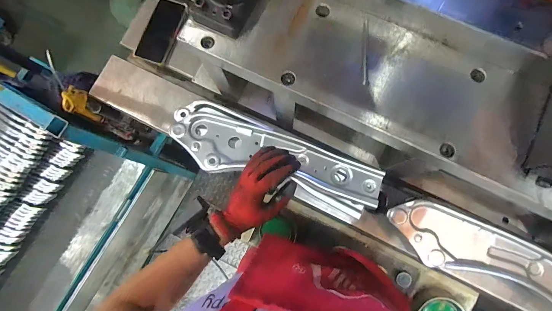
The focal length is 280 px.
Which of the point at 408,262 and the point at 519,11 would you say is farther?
the point at 408,262

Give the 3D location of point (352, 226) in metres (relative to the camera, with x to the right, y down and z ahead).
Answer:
(0.164, 0.152, 0.594)

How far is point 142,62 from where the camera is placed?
66.8 cm

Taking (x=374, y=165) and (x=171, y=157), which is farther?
(x=171, y=157)

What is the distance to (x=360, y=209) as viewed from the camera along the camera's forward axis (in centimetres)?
56.0

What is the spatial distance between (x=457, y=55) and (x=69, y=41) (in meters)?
2.279

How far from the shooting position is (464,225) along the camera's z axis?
1.716 ft

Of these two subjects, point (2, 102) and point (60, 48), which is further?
point (60, 48)

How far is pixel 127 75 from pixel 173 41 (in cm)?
13.4

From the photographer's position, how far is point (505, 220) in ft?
1.776

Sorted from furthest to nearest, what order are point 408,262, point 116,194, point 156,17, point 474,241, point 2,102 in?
point 116,194, point 2,102, point 156,17, point 408,262, point 474,241

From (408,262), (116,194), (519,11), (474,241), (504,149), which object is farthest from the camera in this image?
(116,194)

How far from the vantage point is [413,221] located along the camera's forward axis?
520 millimetres

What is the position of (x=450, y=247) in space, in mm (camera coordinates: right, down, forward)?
(329, 172, 525)

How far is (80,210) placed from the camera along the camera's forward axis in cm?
93.9

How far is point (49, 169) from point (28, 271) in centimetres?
34.6

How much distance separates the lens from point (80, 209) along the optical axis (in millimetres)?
939

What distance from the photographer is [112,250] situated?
98.3 cm

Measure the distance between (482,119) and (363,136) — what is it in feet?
0.678

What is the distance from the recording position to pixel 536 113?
37.8 centimetres

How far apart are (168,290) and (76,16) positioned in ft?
7.097

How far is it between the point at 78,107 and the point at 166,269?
1.476 ft

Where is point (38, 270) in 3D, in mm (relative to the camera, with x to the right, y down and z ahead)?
(-757, 367, 889)
